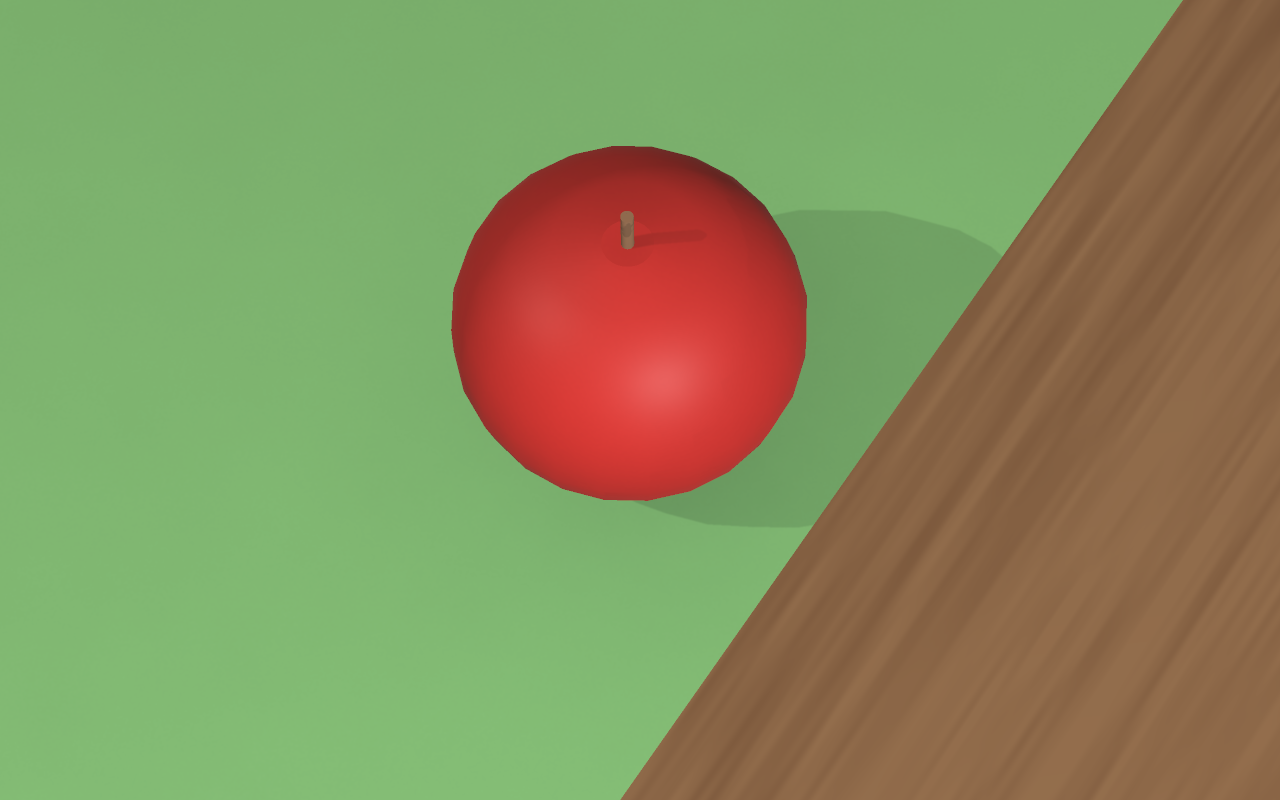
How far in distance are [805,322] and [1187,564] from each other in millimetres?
308

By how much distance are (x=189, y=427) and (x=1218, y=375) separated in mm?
363

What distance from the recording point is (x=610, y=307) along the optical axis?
2.211 feet

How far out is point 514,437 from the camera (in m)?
0.69

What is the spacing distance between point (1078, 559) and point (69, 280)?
0.39 metres

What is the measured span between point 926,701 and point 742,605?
0.33 metres

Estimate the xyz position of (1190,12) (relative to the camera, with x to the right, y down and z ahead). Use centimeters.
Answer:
(6.5, -4.6, 42.7)

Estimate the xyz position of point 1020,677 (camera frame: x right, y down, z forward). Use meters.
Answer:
(0.041, 0.030, 0.389)

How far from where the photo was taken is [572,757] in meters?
0.70

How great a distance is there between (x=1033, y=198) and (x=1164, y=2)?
0.06m

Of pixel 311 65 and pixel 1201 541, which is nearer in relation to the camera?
pixel 1201 541

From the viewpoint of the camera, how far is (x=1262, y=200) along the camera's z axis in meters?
0.41

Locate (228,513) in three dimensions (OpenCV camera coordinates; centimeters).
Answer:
(-8.2, 2.3, 72.5)

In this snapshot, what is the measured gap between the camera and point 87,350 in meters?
0.74

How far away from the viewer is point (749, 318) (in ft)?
2.23

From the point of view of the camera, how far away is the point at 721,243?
682 mm

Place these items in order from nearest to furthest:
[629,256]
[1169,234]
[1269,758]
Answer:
[1269,758], [1169,234], [629,256]

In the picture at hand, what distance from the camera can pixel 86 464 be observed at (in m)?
0.73

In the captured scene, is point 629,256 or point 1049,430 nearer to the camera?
point 1049,430

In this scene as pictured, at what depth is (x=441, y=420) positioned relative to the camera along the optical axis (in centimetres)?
73.3

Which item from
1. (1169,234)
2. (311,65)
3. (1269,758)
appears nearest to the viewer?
(1269,758)

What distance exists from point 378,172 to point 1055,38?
0.482ft

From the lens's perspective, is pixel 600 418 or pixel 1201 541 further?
pixel 600 418
